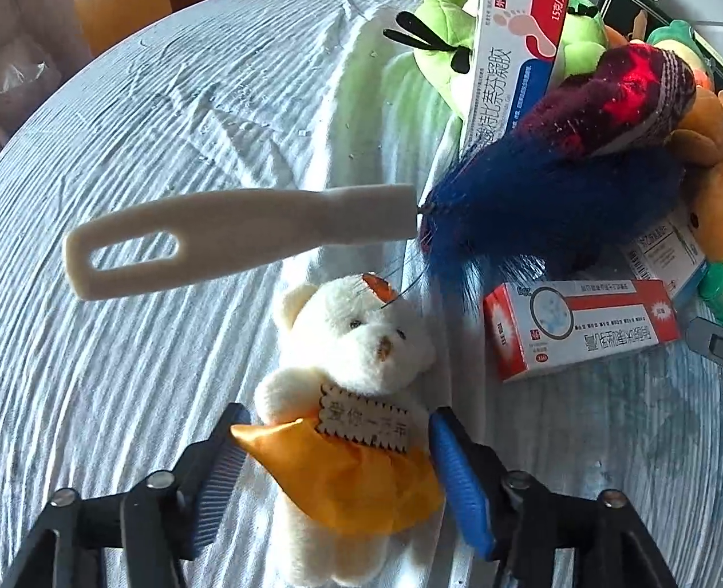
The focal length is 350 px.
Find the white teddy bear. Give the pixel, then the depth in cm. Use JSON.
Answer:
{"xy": [354, 385], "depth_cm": 9.6}

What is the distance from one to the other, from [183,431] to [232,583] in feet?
0.216

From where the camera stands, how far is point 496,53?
13.8cm

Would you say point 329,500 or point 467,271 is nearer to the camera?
point 329,500

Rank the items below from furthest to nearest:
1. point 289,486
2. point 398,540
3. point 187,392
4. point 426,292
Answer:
point 426,292, point 187,392, point 398,540, point 289,486

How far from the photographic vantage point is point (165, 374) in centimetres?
13.1

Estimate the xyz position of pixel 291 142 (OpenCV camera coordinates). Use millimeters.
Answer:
(-42, -95, 204)

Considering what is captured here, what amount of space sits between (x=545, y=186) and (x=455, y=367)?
0.084 meters

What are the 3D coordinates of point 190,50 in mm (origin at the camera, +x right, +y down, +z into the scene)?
(-178, -272, 284)

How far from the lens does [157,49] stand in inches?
11.50

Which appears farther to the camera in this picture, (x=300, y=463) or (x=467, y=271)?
(x=467, y=271)

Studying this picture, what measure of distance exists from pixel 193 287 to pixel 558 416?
0.176 meters

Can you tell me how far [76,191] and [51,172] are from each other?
0.057 m

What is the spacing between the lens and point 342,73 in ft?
0.833

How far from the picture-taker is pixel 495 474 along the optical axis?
76 mm

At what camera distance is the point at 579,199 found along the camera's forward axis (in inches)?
4.97

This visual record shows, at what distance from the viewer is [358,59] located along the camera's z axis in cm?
27.0

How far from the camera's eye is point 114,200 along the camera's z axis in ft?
0.575
